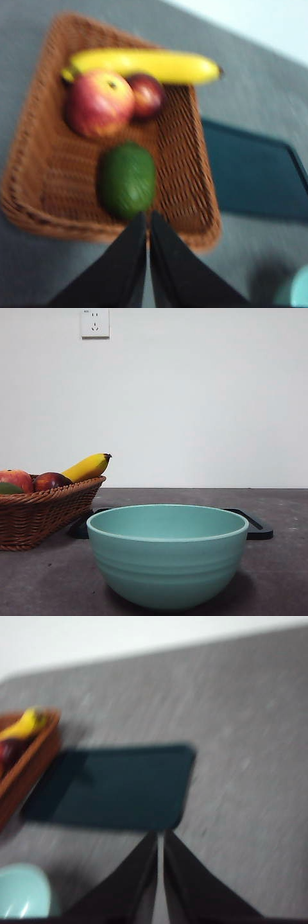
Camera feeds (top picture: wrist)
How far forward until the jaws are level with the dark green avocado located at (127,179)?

5.7 inches from the fingertips.

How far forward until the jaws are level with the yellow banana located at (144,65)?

11.3 inches from the fingertips.

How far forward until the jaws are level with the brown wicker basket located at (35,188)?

5.4 inches from the fingertips.

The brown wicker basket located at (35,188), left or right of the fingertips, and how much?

It's 4.0 inches left.

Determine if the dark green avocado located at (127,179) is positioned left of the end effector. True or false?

true

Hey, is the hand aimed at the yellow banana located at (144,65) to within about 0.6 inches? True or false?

false

